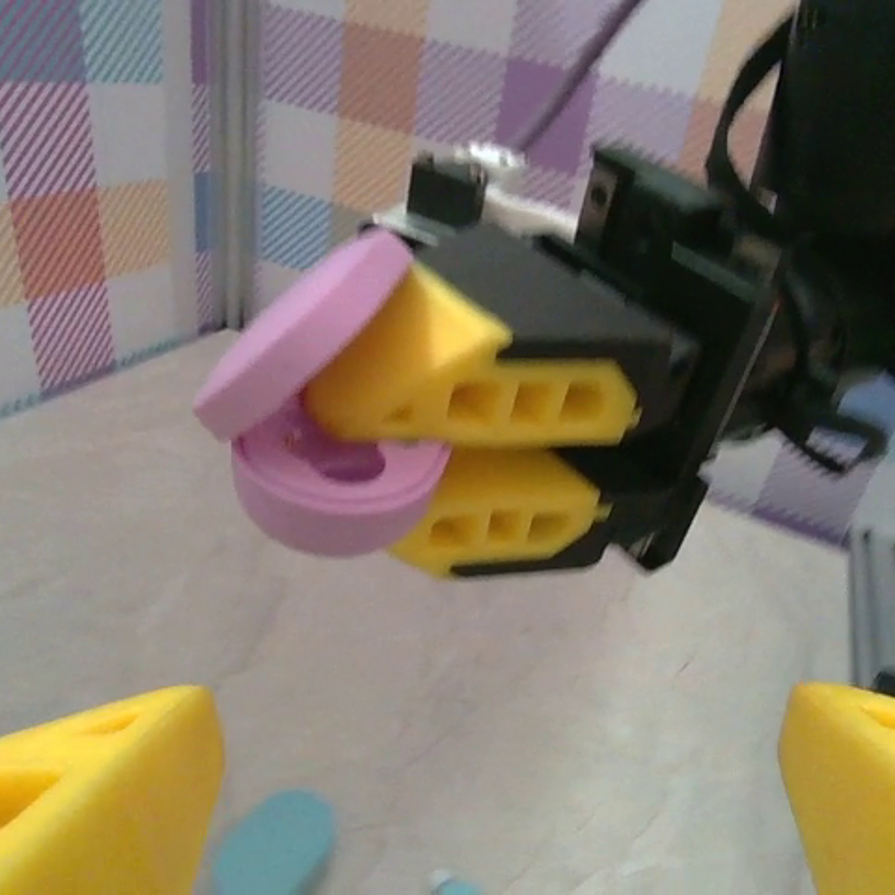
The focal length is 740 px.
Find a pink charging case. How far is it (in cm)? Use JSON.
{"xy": [325, 495], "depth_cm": 12.6}
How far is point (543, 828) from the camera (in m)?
0.386
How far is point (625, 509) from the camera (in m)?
0.174
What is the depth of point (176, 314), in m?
0.820
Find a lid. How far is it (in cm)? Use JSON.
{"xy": [301, 334], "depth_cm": 11.4}
